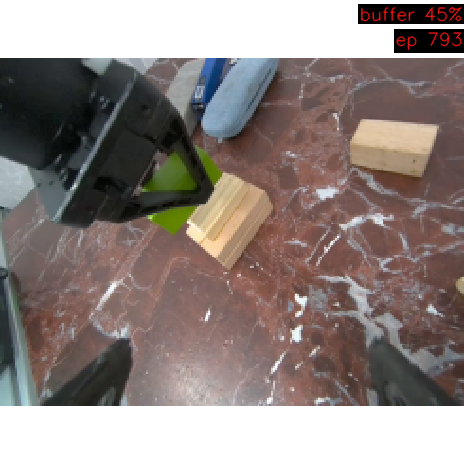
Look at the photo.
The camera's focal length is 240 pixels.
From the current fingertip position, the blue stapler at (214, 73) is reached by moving 4.4 cm to the left, 10.2 cm up and 34.5 cm forward.
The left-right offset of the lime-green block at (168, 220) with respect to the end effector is 5.6 cm to the left.
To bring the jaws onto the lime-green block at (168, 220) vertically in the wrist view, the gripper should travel 0.4 cm up.
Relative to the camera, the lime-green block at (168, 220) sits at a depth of 17.7 cm.
